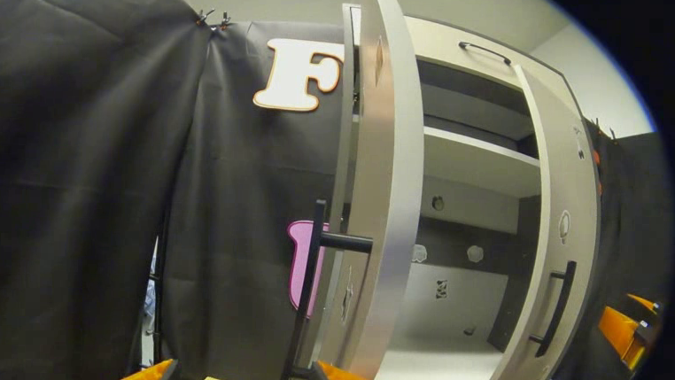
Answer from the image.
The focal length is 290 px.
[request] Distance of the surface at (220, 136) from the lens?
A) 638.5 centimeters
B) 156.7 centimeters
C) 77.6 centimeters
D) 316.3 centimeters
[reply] C
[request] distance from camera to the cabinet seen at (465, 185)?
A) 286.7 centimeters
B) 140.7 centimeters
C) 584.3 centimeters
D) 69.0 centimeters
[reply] D
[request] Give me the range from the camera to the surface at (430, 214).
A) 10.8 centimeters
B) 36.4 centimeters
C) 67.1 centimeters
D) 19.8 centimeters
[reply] C
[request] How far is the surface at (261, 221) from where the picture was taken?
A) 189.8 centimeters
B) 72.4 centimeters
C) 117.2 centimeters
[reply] B
